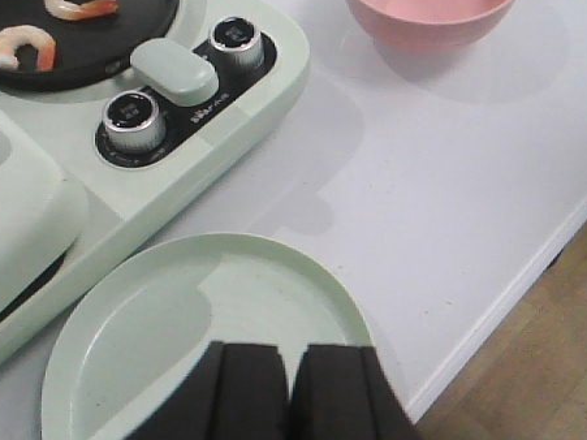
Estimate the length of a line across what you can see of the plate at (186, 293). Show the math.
Actual size ≈ 17.3 cm
Edges: (43, 390), (327, 270)
Size in pixels = √((327 − 43)² + (390 − 270)²) = 308 px
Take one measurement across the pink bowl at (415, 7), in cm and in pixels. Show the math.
Actual size ≈ 10.7 cm
Edges: (349, 7), (509, 7)
Size in pixels = 509 − 349 = 160 px
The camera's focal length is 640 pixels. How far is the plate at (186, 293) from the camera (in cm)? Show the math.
Distance = focal length × actual size ÷ size in pixels = 640 × 17.3 ÷ 308 = 35.9 cm
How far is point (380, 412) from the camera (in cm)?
9.4
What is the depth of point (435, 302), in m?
0.390
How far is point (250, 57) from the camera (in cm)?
39.9
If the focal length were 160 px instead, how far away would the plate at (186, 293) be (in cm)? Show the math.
Distance = focal length × actual size ÷ size in pixels = 160 × 17.3 ÷ 308 = 9.0 cm
